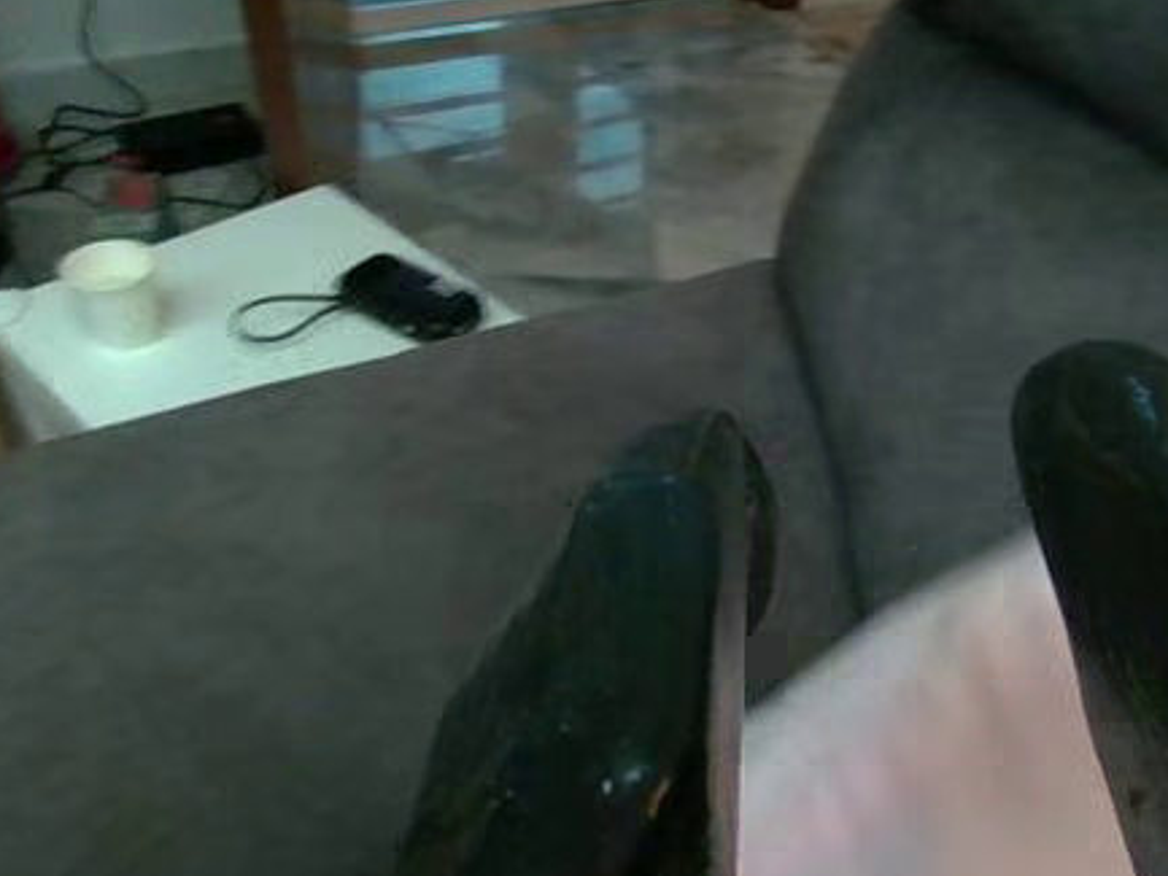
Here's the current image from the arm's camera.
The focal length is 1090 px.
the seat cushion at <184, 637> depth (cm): 45.2
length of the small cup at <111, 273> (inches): 3.7
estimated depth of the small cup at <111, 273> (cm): 88.9
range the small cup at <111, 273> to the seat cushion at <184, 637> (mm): 567
